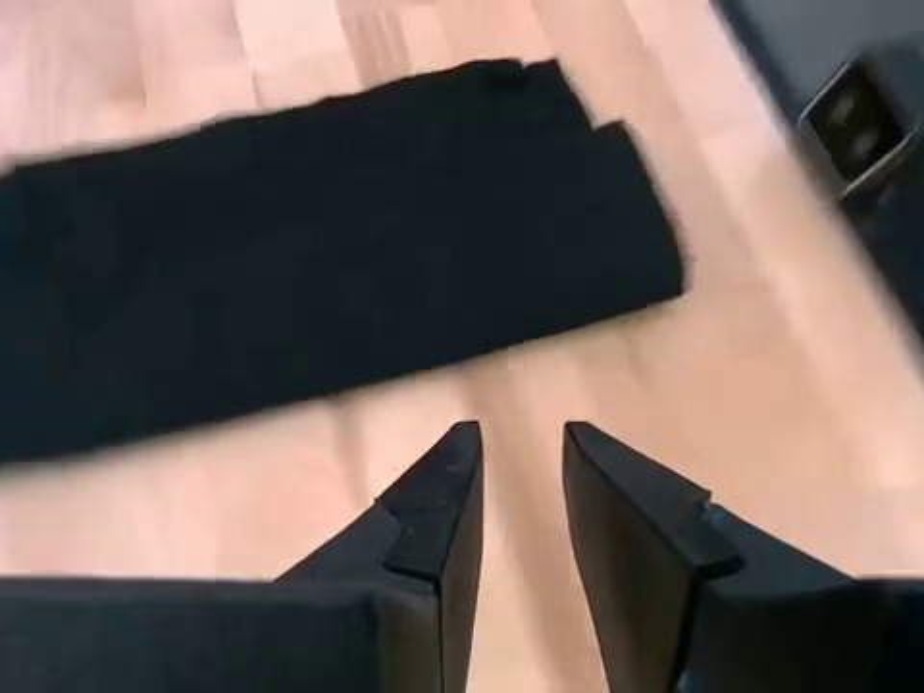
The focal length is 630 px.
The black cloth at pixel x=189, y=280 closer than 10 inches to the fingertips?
yes
